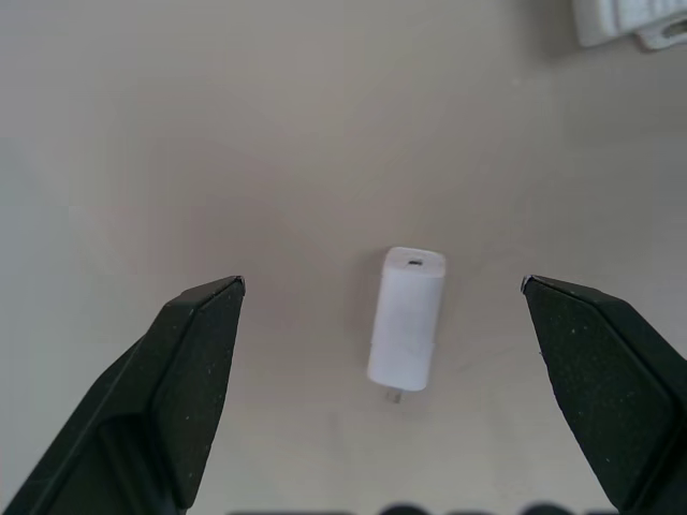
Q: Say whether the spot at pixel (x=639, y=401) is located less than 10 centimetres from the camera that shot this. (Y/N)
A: Y
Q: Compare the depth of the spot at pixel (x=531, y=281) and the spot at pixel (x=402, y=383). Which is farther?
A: the spot at pixel (x=402, y=383)
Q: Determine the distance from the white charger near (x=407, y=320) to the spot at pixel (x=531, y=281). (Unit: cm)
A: 5.1 centimetres
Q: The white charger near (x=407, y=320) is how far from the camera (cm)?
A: 14.1 centimetres
